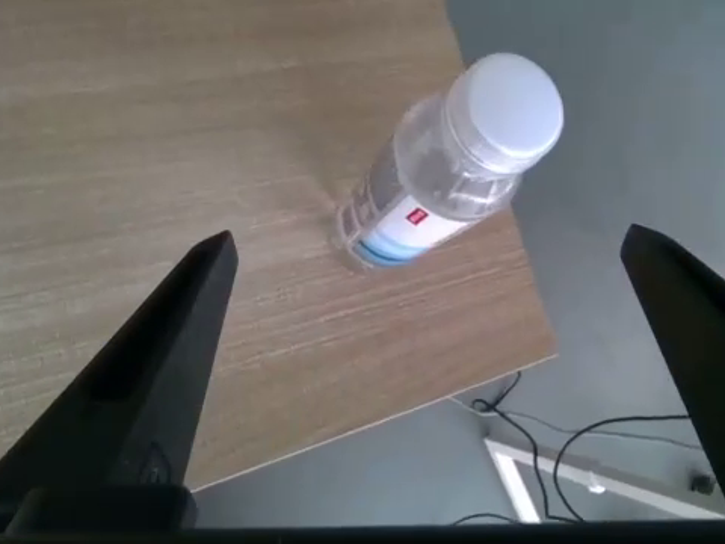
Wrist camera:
distance the surface at 23,86 to the surface at 18,29 (meters): 0.037
the surface at 11,142 depth (from camera) (meters): 0.289
depth to the surface at 3,207 (meters): 0.282
distance from camera to the surface at 11,299 (meters): 0.275
the surface at 40,386 camera range (meters): 0.271
